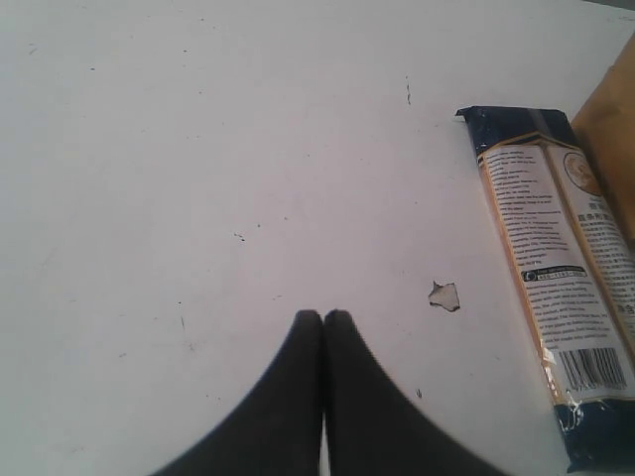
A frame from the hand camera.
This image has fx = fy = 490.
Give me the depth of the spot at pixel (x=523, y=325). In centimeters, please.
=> 30.8 cm
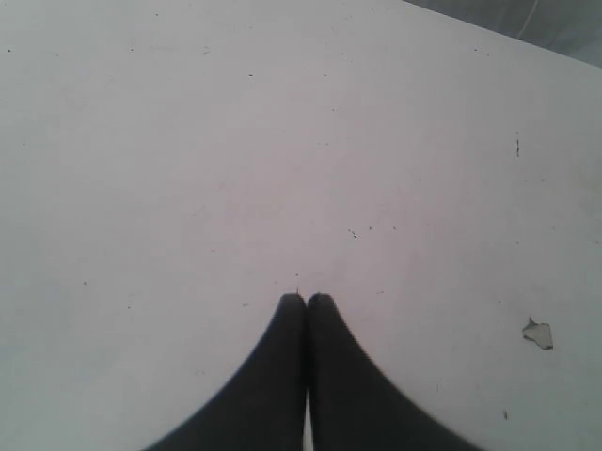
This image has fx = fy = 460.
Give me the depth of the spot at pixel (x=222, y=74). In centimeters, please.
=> 45.2 cm
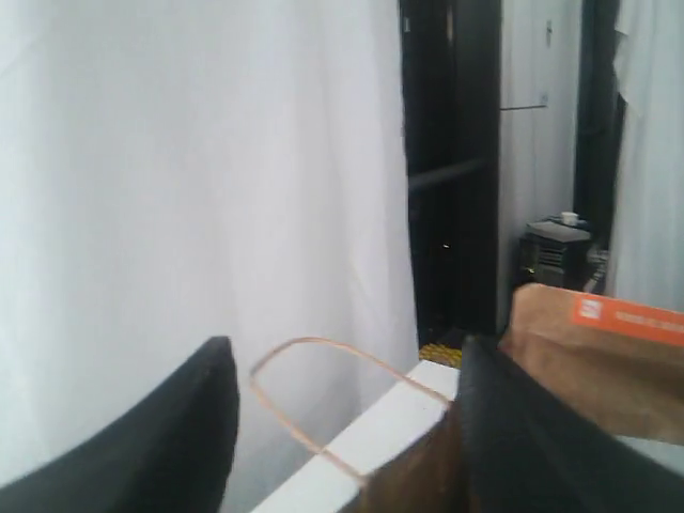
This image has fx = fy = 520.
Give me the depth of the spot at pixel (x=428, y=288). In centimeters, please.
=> 203.2 cm
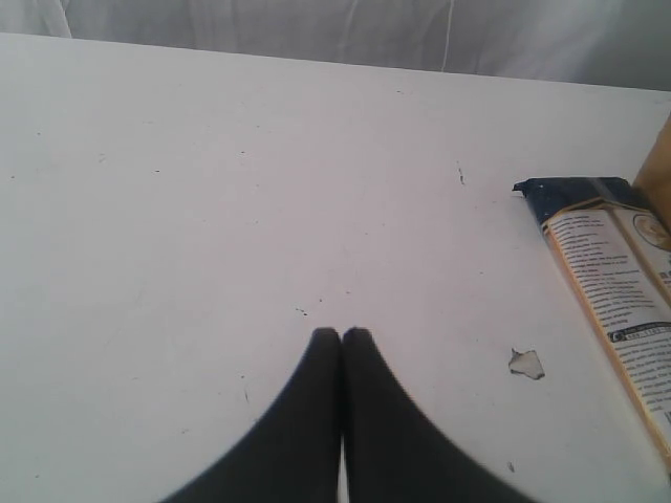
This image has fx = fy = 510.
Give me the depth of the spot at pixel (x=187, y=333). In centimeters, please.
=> 31.1 cm
